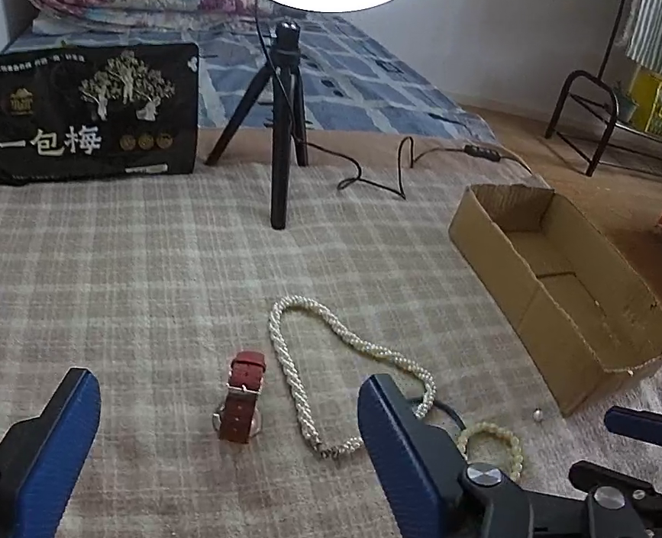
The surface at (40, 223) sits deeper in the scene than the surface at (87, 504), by 16.1 cm.
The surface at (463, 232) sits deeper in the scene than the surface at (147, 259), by 11.4 cm.
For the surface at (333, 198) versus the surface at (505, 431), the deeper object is the surface at (333, 198).
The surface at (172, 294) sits 36.8 cm from the camera.
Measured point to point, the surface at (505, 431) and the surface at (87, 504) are 30.3 cm apart.
